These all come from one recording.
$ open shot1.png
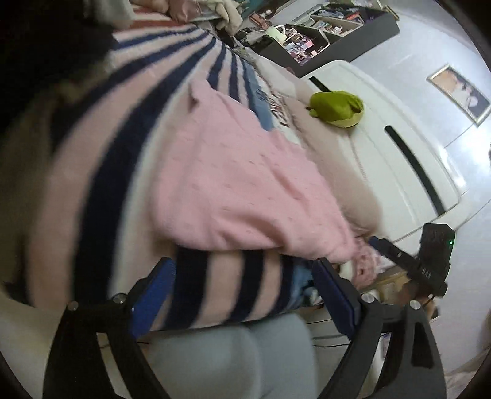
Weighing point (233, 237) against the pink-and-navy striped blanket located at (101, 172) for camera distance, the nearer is the pink-and-navy striped blanket located at (101, 172).
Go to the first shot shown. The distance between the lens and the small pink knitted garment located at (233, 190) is 17.2 cm.
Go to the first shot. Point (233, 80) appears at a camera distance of 47.1 cm.
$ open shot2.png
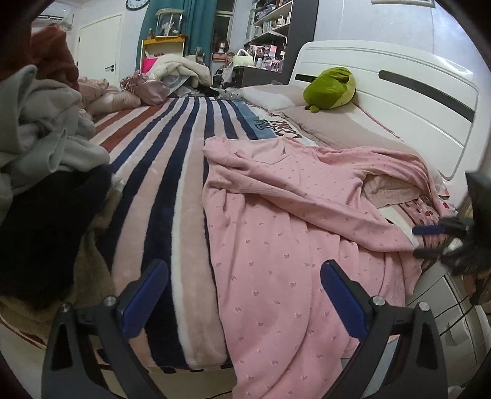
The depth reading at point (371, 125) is 60.8 cm.
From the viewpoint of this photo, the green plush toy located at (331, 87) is 61.4 cm away.
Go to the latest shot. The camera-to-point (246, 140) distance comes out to 48.1 cm.
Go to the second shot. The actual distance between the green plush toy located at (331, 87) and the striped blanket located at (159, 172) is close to 74.6 cm.
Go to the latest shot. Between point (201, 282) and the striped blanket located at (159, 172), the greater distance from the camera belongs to the striped blanket located at (159, 172).
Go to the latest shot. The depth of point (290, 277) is 17.1 cm.
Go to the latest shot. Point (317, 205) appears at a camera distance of 23.5 cm.
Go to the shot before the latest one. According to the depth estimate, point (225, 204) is 15.7 cm from the camera.
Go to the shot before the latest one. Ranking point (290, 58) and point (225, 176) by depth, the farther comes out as point (290, 58).
